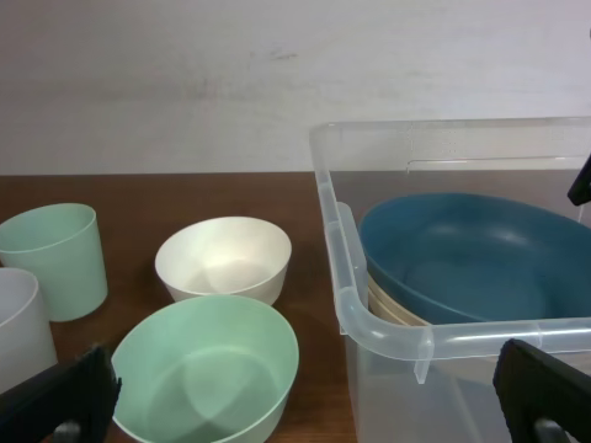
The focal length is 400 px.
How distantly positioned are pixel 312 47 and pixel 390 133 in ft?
0.774

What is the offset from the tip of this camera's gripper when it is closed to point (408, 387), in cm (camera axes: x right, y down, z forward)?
(5.3, 4.8, 10.0)

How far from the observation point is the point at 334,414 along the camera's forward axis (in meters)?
0.269

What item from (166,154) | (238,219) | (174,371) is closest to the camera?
(174,371)

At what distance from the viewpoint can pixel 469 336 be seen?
0.490ft

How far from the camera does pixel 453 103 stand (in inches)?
22.51

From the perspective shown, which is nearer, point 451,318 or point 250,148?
point 451,318

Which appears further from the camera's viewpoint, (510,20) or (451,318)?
(510,20)

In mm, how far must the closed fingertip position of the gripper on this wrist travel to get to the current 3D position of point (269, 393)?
203

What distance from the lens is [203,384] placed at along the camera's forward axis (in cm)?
28.9

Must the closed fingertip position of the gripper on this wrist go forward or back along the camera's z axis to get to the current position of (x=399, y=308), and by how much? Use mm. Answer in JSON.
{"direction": "forward", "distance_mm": 164}

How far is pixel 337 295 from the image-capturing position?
17.4 cm

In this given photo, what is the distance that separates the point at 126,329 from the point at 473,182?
358mm

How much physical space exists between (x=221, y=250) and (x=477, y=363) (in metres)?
0.290

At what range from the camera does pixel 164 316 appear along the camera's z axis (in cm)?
29.3

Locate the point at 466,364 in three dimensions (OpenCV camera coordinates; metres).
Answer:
(0.070, 0.059, 0.160)

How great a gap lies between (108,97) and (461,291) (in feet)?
1.792

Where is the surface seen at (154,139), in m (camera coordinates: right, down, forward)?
(-0.216, -0.126, 0.622)

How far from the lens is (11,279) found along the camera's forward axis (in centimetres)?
28.2

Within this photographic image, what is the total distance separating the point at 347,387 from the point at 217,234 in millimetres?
195

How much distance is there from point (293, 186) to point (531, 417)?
1.695 ft

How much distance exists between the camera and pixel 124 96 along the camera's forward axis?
593mm

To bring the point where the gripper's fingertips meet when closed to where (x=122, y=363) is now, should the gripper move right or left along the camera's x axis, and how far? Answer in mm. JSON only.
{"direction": "left", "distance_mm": 115}

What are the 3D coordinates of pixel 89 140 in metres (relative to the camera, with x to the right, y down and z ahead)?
(-0.319, -0.125, 0.630)

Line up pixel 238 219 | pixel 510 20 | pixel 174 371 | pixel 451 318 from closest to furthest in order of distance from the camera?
pixel 451 318 < pixel 174 371 < pixel 238 219 < pixel 510 20

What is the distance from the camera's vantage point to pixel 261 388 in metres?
0.283

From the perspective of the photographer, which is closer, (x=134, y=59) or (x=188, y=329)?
(x=188, y=329)
